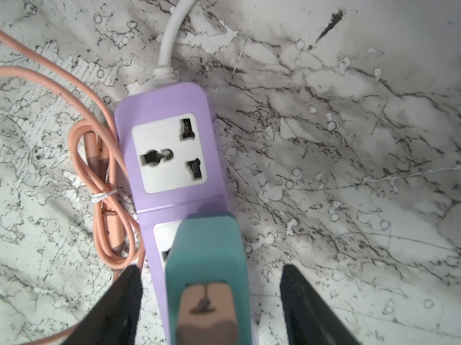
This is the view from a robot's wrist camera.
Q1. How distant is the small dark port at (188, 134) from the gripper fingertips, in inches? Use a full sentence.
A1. Distance from the claw tips to the small dark port at (188, 134) is estimated at 2.4in.

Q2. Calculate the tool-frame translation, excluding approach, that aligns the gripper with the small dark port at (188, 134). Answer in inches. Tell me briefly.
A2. Go 0.5in left and 1.6in up.

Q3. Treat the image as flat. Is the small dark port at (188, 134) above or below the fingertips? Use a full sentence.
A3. The small dark port at (188, 134) appears above the fingertips in the image.

